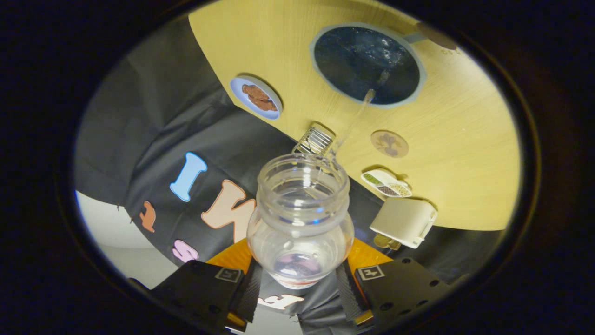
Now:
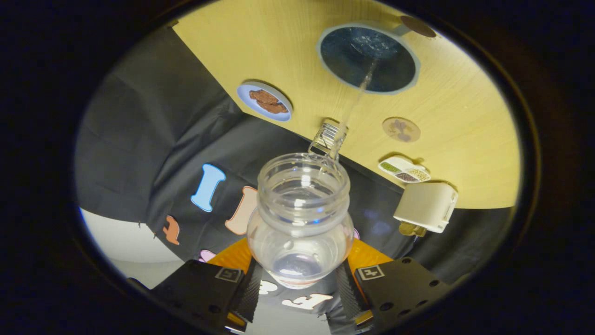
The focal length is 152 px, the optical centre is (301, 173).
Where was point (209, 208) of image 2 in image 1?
[187, 198]
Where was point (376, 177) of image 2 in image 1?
[358, 186]
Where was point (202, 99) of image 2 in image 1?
[197, 87]
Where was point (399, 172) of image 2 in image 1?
[380, 185]
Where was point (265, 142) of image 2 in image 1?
[251, 137]
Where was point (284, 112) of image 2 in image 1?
[273, 111]
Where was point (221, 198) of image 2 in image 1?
[199, 189]
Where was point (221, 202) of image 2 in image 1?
[200, 193]
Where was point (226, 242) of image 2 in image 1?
[201, 235]
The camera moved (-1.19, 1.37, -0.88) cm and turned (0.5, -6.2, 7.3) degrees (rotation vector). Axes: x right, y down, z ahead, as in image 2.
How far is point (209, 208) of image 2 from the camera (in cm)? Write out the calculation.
Same point in image 1: (187, 198)
Lens distortion: too large to triangulate
Estimated depth ~ 74.7 cm
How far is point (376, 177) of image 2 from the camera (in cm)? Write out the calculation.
Same point in image 1: (358, 186)
Lens distortion: too large to triangulate
Estimated depth ~ 70.9 cm
